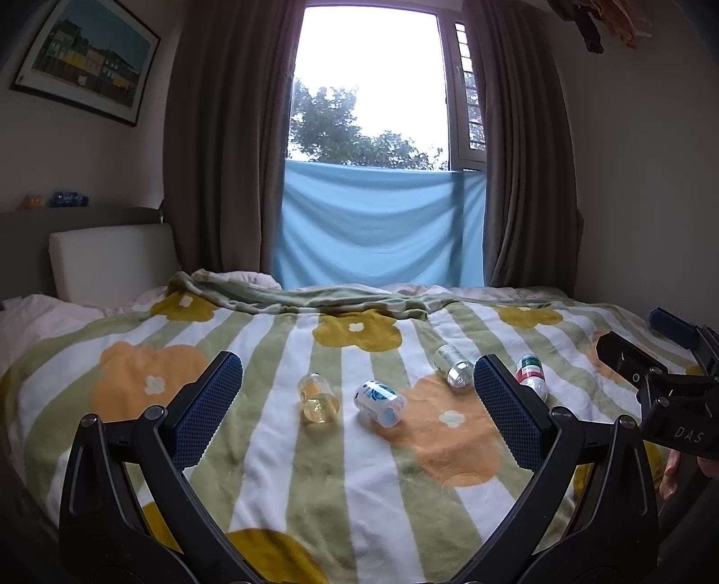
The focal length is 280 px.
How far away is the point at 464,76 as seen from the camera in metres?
1.167

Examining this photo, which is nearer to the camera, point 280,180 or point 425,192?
point 280,180

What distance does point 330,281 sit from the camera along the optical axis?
1.330 m

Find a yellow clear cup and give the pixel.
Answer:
(317, 399)

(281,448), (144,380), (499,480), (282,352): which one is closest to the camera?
(499,480)

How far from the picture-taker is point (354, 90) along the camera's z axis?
1176 millimetres

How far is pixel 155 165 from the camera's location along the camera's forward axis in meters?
0.952

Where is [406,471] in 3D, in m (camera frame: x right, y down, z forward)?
(0.064, 0.261, 0.306)

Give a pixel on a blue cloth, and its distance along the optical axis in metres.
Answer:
(382, 225), 1.301 metres

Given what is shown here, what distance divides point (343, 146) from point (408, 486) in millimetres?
1325

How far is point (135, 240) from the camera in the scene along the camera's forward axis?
769 mm

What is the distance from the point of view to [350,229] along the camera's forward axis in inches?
50.63

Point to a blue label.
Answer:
(379, 402)

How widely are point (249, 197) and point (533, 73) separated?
5.252 feet

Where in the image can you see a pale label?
[454, 366]

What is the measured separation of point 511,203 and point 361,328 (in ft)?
3.042

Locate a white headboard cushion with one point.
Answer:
[112,261]

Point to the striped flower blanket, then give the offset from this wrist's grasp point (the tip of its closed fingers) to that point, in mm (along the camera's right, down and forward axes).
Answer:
(359, 472), offset (0, 226, 178)

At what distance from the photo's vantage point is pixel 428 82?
120.4 cm

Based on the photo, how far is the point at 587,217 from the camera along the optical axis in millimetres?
1040

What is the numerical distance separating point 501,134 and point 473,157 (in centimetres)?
22.0

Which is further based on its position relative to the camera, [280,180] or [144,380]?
[280,180]

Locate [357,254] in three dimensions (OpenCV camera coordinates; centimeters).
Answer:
(-1.0, -11.5, 131.9)
